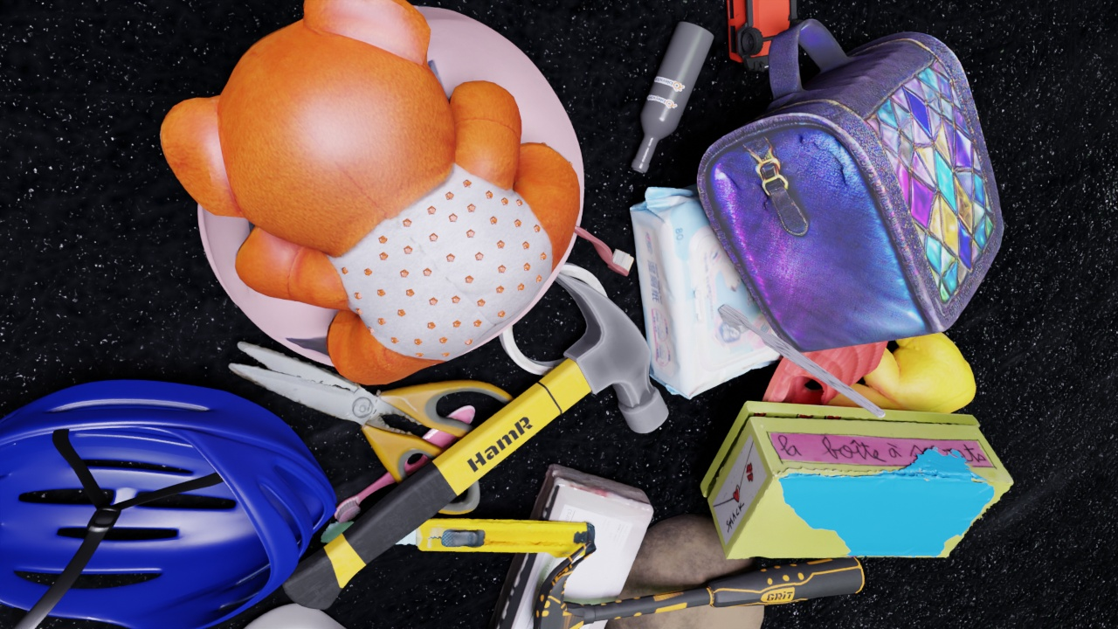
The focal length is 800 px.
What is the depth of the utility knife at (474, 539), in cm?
63.7
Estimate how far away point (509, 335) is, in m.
0.634
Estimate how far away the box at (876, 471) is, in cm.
68.4
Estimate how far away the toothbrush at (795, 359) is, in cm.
54.5
